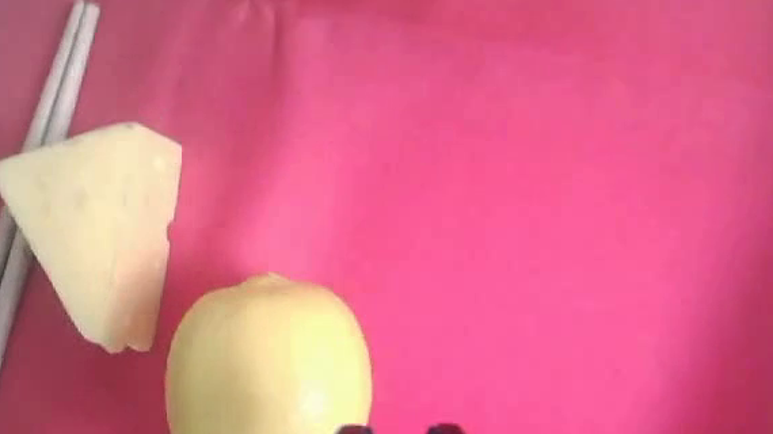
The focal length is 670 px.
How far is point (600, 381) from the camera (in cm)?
20.6
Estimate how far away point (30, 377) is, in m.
0.238
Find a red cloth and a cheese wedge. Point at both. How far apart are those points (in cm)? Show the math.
Red cloth: at (559, 193), depth ≈ 21.3 cm
Cheese wedge: at (90, 198), depth ≈ 20.5 cm
Gap across the image ≈ 14.5 cm
Depth gap = 21.3 - 20.5 = 0.8 cm
Total distance = sqrt(gap across the image^2 + depth gap^2) = sqrt(14.5^2 + 0.8^2) = 14.5 cm
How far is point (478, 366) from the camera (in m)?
0.212
